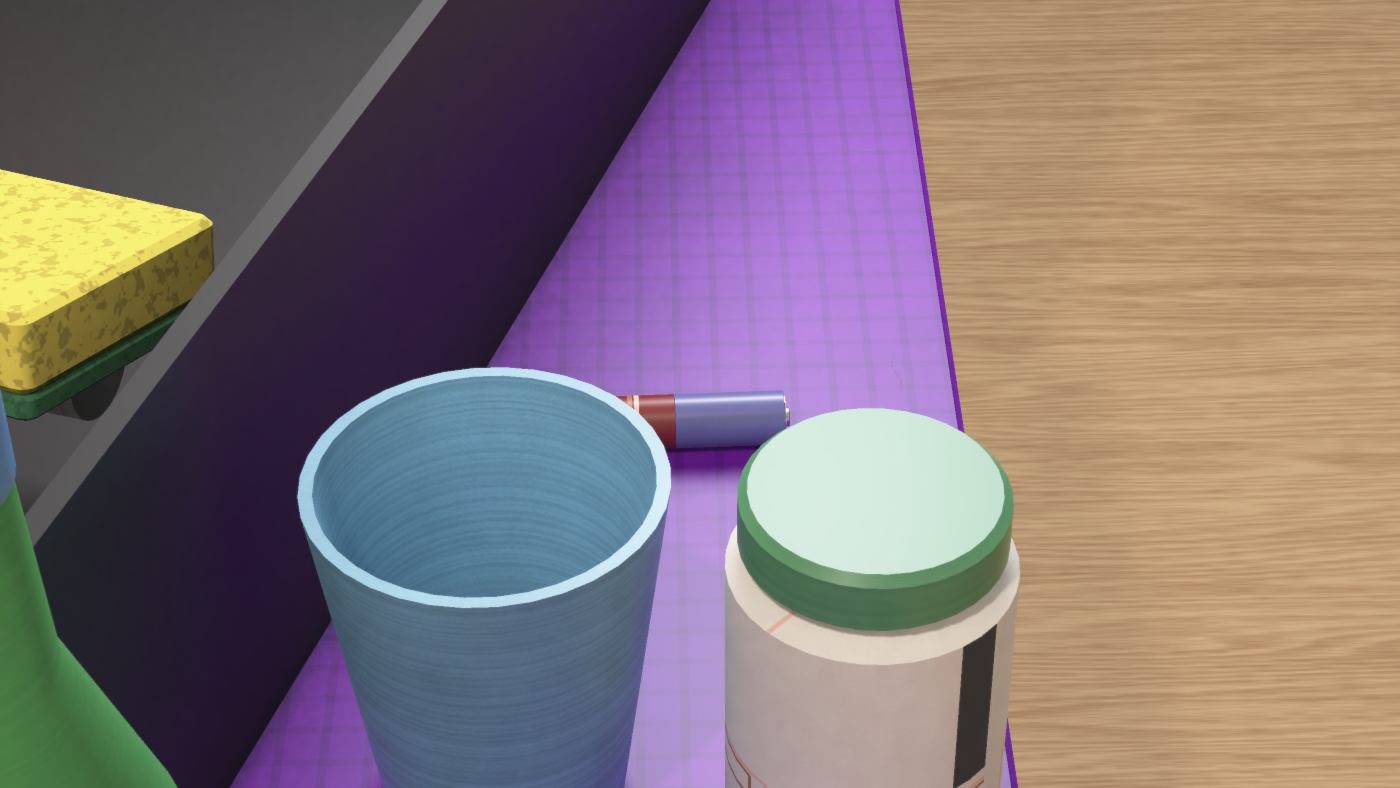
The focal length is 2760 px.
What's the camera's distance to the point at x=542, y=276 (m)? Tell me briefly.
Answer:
The point at x=542, y=276 is at a depth of 0.790 meters.
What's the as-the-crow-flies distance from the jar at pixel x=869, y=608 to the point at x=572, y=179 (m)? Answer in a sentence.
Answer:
The distance of the jar at pixel x=869, y=608 from the point at x=572, y=179 is about 0.291 meters.
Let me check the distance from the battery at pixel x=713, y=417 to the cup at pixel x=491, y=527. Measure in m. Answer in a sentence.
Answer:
A straight line from the battery at pixel x=713, y=417 to the cup at pixel x=491, y=527 would be 0.108 meters long.
